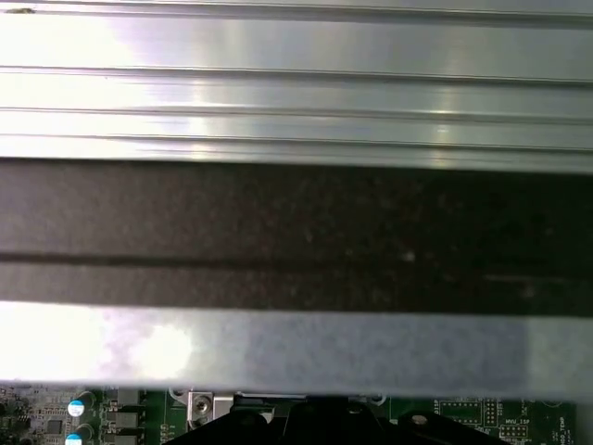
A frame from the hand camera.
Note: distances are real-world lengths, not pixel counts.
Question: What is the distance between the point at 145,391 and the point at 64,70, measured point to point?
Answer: 7.1 inches.

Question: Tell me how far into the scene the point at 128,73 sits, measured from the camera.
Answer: 8.1 inches.

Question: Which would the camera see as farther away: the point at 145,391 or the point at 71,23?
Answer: The point at 71,23.

